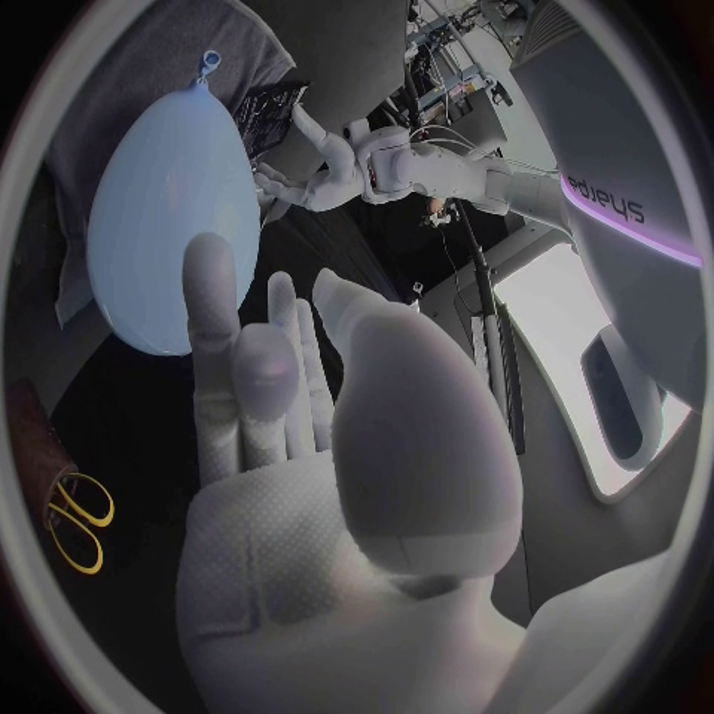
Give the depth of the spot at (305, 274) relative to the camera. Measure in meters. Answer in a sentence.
From the lens, the spot at (305, 274) is about 1.259 m away.
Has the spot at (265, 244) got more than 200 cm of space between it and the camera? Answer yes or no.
no
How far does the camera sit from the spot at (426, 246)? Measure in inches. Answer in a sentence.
The distance from the camera to the spot at (426, 246) is 100.7 in.
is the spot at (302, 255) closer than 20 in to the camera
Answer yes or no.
no
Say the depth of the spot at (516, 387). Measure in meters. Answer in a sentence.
The spot at (516, 387) has a depth from the camera of 0.445 m.
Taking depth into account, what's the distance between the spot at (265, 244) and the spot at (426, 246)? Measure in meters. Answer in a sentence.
The direct distance between the spot at (265, 244) and the spot at (426, 246) works out to 2.299 m.
